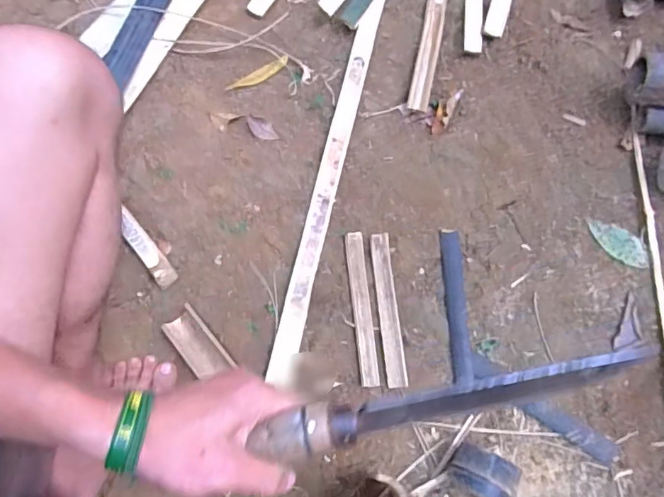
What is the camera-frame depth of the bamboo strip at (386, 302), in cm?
75.4
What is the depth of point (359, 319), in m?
0.753
